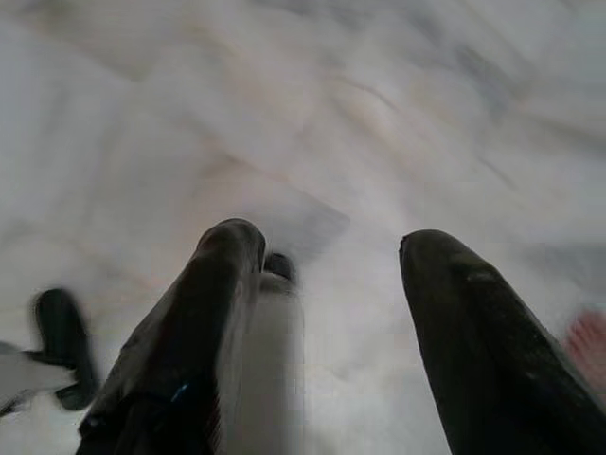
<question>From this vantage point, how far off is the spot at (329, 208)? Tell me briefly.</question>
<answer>Looking through the camera, the spot at (329, 208) is about 67.0 centimetres away.</answer>
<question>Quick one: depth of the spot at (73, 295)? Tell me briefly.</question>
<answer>The depth of the spot at (73, 295) is 63.2 centimetres.</answer>
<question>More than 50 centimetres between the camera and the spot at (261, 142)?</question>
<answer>Yep.</answer>
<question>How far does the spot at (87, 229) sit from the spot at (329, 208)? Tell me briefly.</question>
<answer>The real-world distance between the spot at (329, 208) and the spot at (87, 229) is approximately 40.9 centimetres.</answer>
